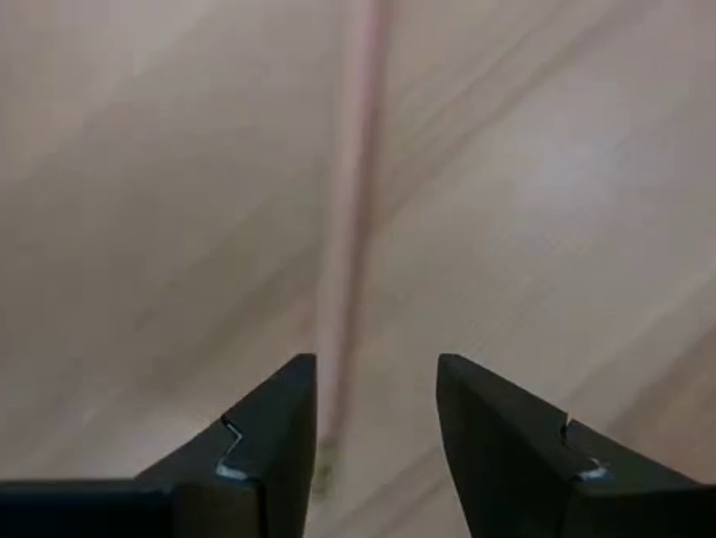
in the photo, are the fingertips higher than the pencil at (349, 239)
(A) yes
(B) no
B
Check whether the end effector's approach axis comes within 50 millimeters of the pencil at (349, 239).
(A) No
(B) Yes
B
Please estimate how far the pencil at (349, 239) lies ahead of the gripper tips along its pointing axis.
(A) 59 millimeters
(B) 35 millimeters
B
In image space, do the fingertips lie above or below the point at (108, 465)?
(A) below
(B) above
B
